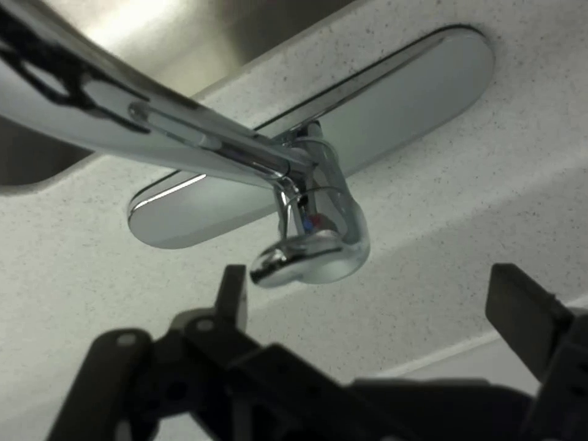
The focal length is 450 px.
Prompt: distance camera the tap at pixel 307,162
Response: 24.4 centimetres.

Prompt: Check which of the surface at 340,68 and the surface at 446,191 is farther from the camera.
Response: The surface at 446,191.

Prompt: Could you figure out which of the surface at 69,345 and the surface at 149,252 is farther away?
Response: The surface at 69,345.

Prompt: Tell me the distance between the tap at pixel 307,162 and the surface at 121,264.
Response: 18.3 centimetres.

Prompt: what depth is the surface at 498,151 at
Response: 33.9 centimetres.

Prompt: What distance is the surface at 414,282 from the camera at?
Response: 36.3 centimetres.

